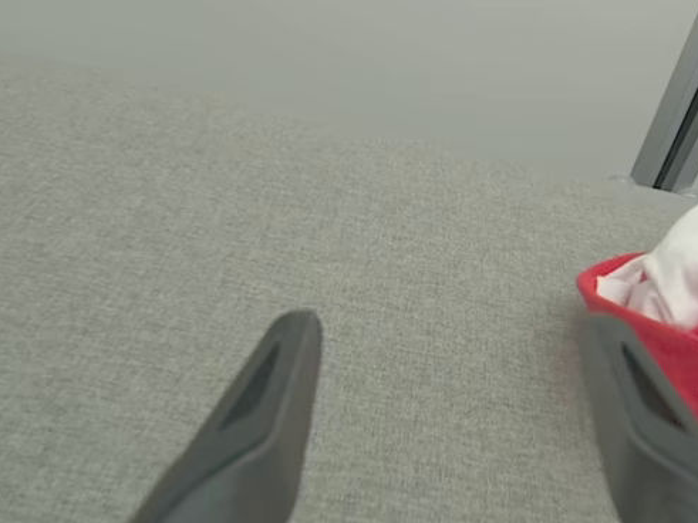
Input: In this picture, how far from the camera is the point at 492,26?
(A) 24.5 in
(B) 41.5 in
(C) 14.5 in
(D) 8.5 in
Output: (A)
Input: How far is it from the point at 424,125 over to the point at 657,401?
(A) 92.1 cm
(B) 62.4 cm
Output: (B)
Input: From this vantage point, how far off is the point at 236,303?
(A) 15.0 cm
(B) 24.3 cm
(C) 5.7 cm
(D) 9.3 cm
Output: (B)
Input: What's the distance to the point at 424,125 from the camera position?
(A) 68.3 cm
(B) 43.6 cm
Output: (A)
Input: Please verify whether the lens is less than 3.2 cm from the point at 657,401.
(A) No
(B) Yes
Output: (A)
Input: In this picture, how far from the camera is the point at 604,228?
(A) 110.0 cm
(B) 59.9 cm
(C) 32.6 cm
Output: (C)
